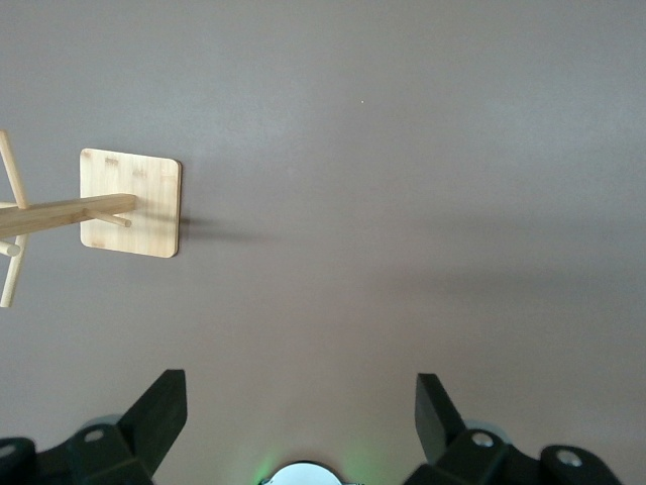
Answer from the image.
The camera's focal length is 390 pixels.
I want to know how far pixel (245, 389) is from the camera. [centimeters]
69.0
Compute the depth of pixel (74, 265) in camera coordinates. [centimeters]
66.1
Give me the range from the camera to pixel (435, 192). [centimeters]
60.4
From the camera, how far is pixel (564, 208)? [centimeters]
59.9
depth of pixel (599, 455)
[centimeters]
67.8
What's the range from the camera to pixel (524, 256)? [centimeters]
61.6
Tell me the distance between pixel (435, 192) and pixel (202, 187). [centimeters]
36.7
